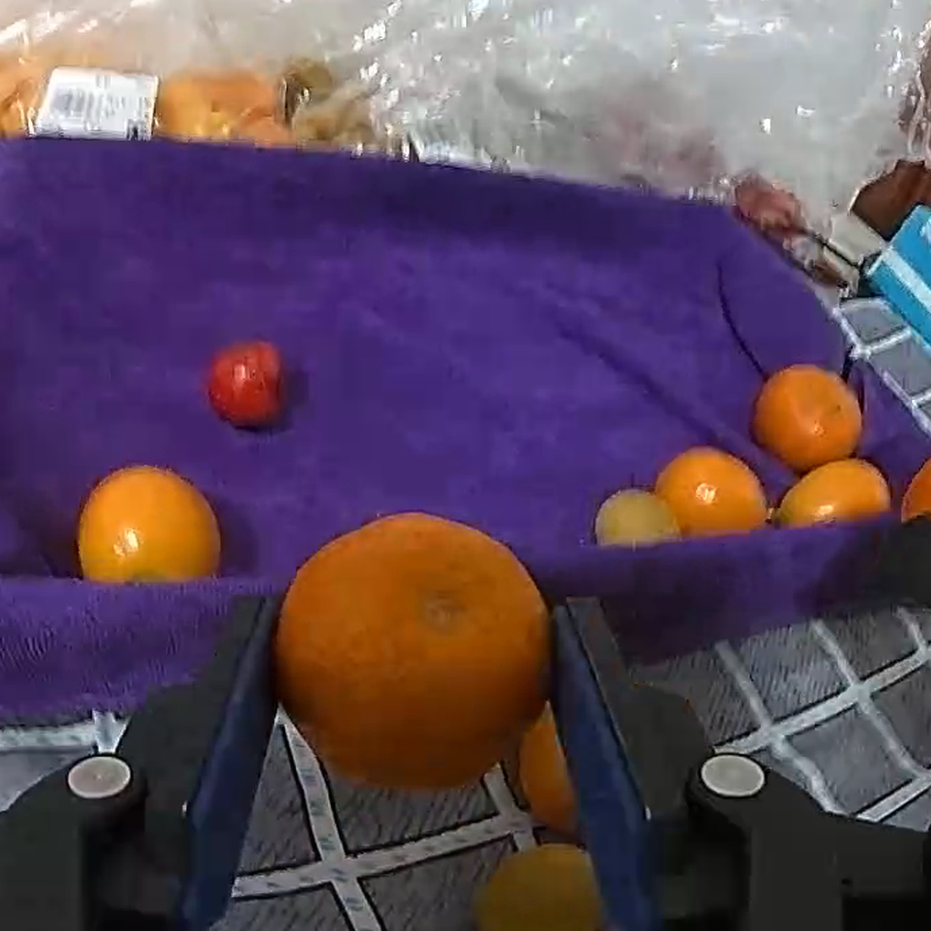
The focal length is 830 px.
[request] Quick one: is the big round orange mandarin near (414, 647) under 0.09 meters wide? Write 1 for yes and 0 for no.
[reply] 1
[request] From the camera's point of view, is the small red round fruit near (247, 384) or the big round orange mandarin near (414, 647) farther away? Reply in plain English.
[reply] That would be the small red round fruit.
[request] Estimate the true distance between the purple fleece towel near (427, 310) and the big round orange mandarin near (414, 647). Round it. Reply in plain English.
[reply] 0.22 meters
